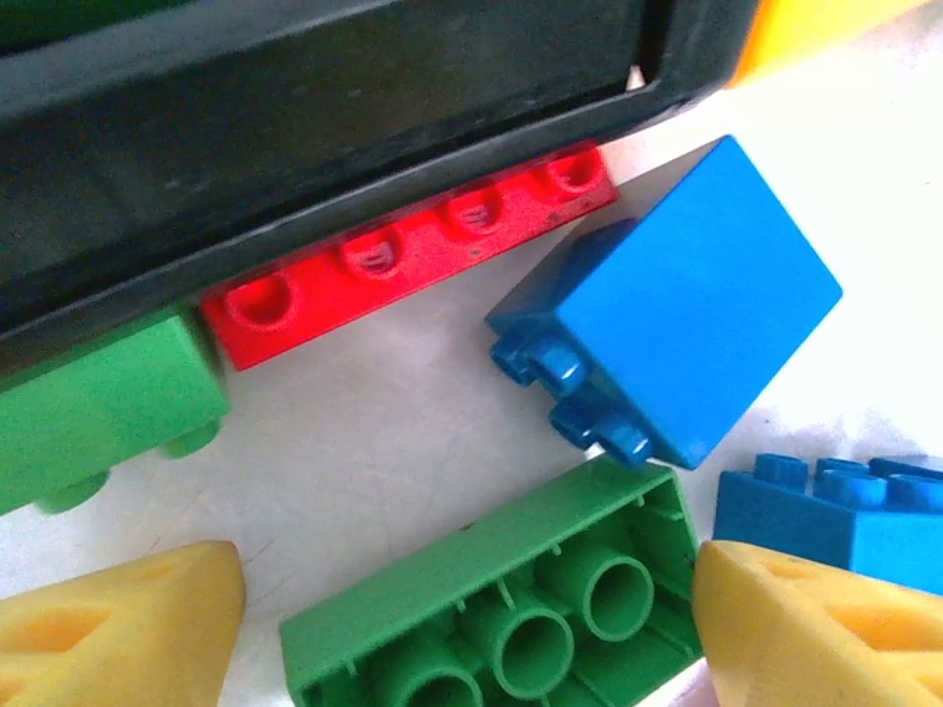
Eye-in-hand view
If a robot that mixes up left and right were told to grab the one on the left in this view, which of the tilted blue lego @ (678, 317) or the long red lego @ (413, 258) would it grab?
The tilted blue lego.
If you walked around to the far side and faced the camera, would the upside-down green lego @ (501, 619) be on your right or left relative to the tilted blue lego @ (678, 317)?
Right.
